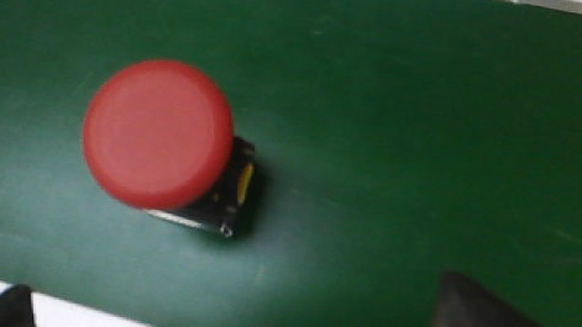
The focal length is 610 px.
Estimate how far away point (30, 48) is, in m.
0.242
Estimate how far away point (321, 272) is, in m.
0.212
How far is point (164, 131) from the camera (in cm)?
15.6
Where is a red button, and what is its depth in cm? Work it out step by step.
Location: (158, 132)
Opposite edges: (83, 135), (232, 135)
Size in pixels = 232 - 83 = 149 px
True size ≈ 3.9 cm
Distance = focal length × true size / size in pixels = 610 × 3.9 / 149 = 16.0 cm
